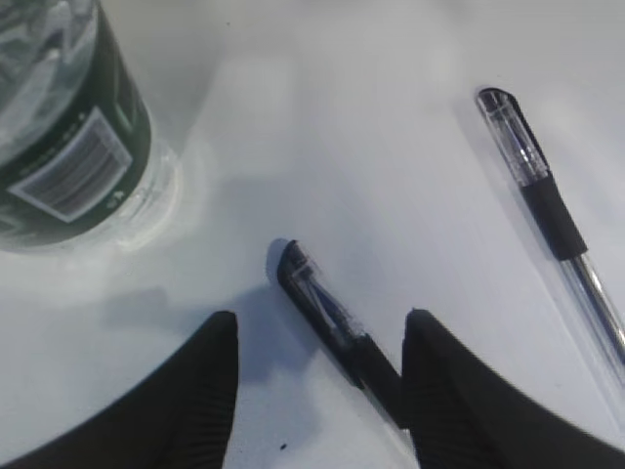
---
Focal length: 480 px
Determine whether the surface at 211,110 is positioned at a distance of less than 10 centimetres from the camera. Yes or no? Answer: No
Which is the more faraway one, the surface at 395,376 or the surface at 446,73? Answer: The surface at 446,73
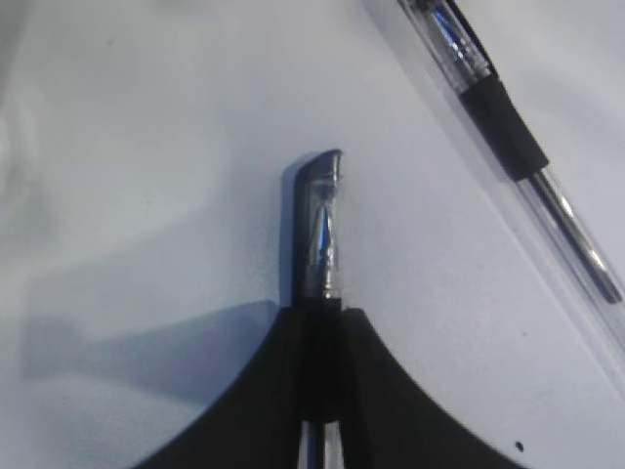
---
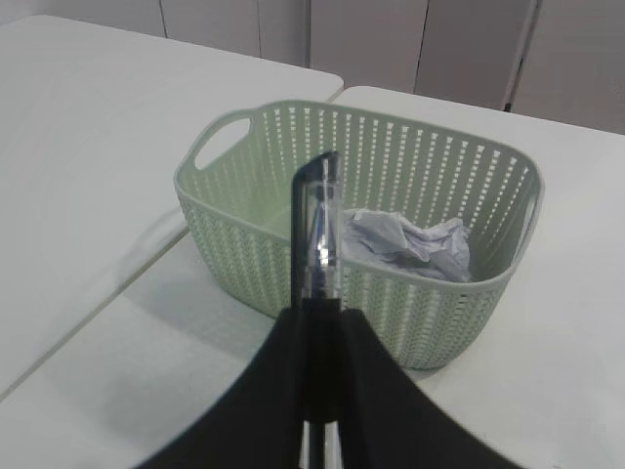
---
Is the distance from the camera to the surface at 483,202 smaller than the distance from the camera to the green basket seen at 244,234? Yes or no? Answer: No
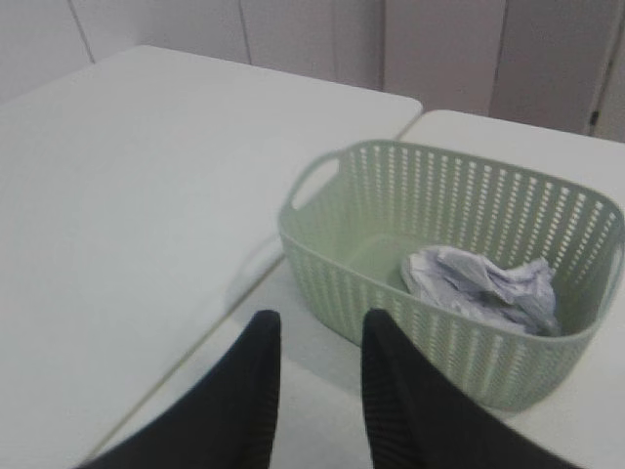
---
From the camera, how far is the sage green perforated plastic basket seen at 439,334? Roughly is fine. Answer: 27 centimetres
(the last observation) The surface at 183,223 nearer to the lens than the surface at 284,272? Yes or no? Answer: No
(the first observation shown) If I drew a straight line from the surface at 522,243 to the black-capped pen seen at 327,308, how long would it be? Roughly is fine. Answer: 8 centimetres
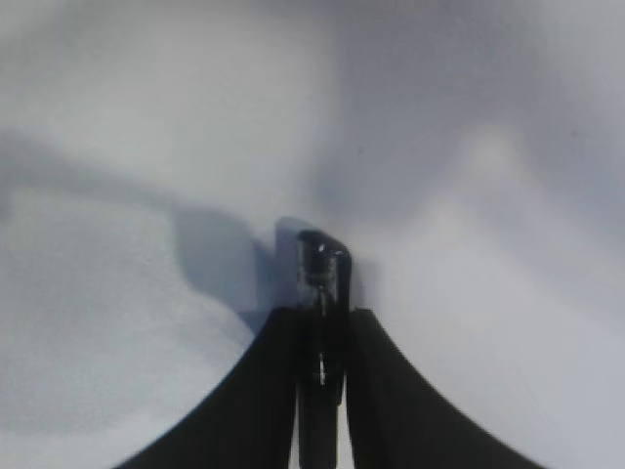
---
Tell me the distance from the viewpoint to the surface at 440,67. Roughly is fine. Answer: 10 centimetres
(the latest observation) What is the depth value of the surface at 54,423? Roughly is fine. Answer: 12 centimetres
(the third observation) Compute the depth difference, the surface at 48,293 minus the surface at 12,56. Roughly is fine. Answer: -35 centimetres
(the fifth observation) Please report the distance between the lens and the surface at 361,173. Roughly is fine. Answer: 10 centimetres
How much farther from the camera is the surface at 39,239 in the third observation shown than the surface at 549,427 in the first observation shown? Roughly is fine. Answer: 32 centimetres
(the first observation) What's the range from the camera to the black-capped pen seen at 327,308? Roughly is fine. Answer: 16 centimetres
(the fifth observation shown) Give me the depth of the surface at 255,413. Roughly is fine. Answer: 7 centimetres
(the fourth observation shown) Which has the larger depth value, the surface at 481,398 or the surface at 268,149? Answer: The surface at 268,149
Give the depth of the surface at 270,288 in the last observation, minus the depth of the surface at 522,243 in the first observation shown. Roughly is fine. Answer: -6 centimetres
